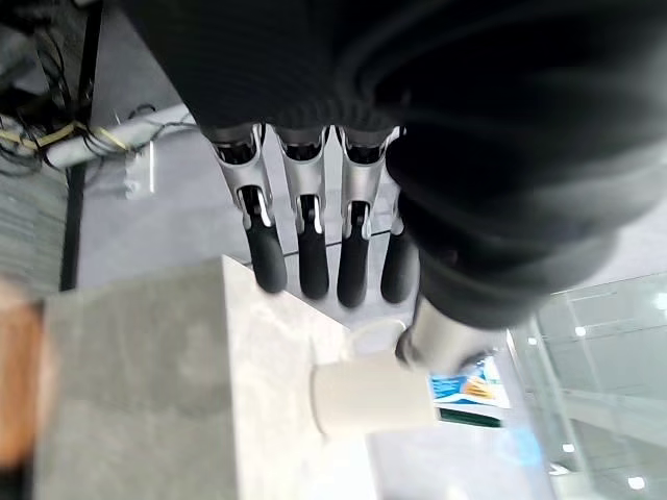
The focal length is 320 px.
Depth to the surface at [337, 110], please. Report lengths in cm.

6.4 cm

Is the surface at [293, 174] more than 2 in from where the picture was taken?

yes

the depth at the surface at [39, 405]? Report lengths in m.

0.226 m

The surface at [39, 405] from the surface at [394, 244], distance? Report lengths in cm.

26.9 cm

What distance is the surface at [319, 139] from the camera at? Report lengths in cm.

11.5 cm

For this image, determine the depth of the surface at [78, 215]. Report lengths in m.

0.851 m

